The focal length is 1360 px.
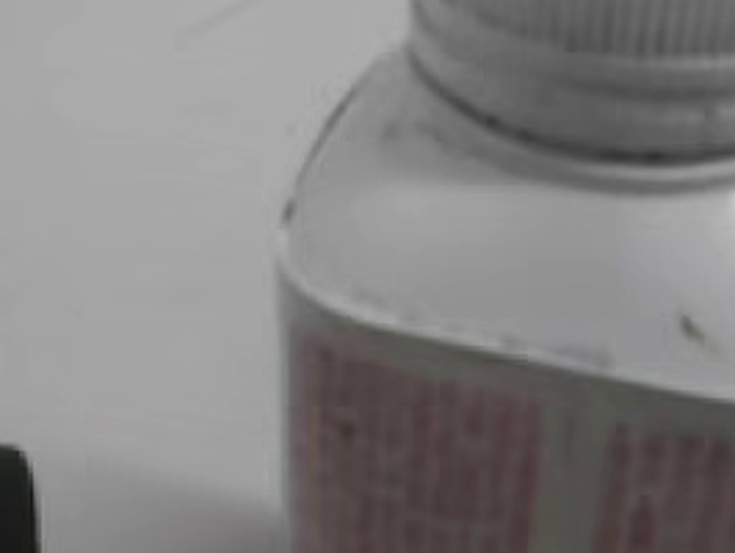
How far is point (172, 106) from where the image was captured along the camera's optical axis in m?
0.336

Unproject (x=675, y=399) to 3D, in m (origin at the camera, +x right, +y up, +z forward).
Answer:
(0.025, -0.010, 0.109)

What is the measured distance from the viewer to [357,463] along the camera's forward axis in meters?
0.125

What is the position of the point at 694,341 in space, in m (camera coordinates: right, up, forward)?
(0.026, -0.005, 0.108)

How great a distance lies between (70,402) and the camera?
24.7cm

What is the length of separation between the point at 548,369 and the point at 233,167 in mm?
210

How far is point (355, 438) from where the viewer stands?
123 mm

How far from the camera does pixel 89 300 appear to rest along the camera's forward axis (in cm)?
27.1

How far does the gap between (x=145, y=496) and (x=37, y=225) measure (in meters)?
0.086

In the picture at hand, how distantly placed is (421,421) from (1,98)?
24.6 centimetres

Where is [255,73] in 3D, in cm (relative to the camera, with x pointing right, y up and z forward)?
(-2.9, 5.3, 35.1)

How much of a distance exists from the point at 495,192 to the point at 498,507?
0.028 metres

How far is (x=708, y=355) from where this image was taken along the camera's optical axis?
0.108 meters

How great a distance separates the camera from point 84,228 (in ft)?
0.957

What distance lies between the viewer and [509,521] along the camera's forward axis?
0.394ft

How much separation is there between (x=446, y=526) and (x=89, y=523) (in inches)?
4.46

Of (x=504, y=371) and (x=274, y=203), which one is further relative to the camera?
(x=274, y=203)

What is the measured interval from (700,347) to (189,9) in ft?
0.968

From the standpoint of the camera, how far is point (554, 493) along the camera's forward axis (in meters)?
0.117
